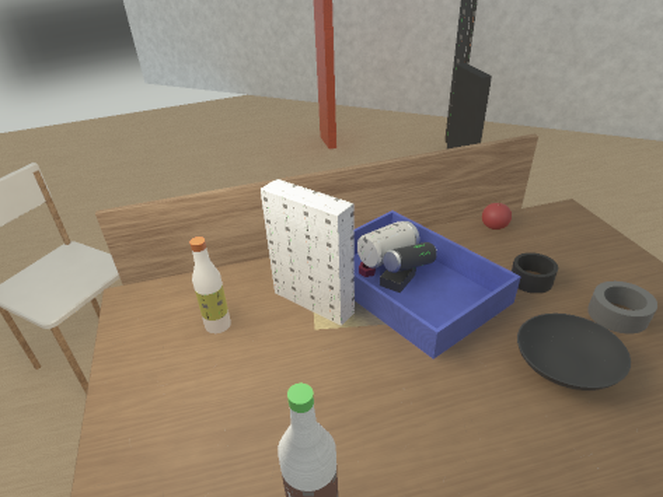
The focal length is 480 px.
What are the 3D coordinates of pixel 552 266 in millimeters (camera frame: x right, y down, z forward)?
(499, 43, 1147)

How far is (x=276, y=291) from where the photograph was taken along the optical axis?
1.157 metres

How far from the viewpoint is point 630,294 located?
1.075m

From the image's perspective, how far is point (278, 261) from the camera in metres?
1.090

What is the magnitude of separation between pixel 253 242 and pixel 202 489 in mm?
856

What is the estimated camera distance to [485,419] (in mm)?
865

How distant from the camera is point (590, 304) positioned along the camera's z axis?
107.2 centimetres

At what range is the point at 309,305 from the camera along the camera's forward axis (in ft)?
3.617

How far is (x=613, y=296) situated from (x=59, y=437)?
6.362ft

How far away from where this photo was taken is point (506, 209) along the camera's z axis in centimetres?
131.8

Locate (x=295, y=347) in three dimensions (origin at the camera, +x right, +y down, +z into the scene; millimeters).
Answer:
(-79, 212, 1015)

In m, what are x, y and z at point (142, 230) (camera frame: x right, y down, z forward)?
(-0.556, -0.054, 1.377)

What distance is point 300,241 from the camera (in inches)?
39.60

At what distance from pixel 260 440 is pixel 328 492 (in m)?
0.241

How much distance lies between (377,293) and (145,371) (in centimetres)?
51.9

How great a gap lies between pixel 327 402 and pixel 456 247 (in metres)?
0.501

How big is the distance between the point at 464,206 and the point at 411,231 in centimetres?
52.8

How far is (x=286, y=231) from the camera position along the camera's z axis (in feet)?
3.341
